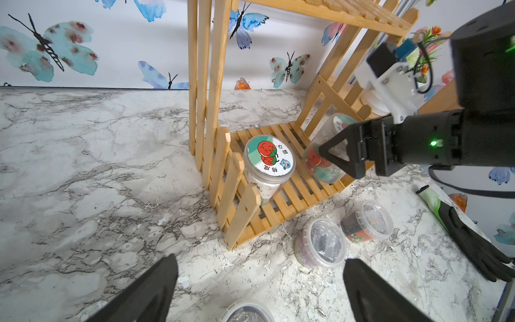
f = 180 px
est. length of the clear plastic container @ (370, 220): 85 millimetres
